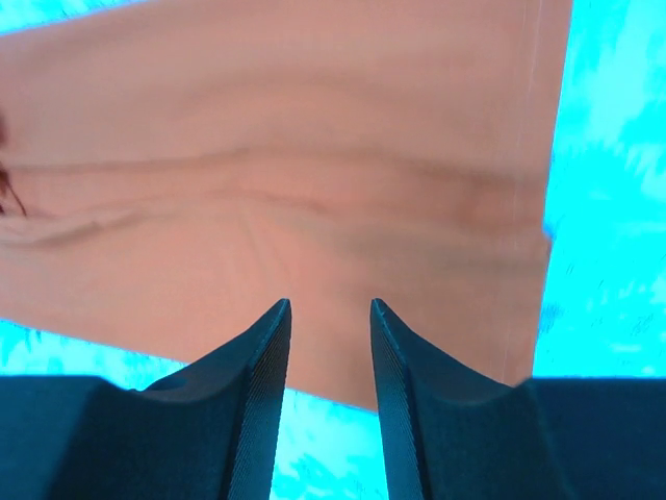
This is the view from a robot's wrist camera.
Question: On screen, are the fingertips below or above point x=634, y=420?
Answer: above

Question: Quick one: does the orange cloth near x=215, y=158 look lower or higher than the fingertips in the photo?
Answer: higher

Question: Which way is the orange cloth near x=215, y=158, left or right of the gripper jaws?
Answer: left

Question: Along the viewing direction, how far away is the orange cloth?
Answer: approx. 23.7 cm

